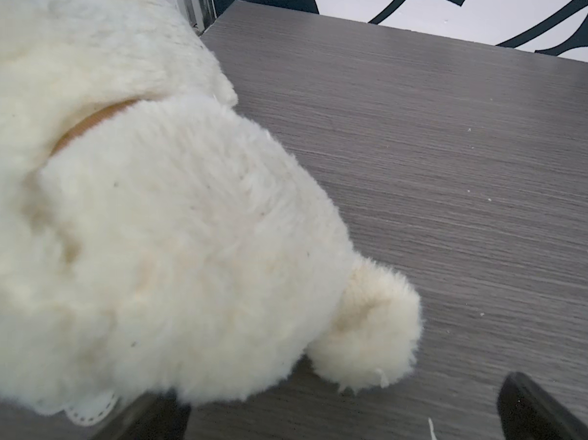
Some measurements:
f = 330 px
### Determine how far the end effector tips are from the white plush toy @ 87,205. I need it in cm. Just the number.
8.3

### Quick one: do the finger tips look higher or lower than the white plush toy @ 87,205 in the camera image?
lower

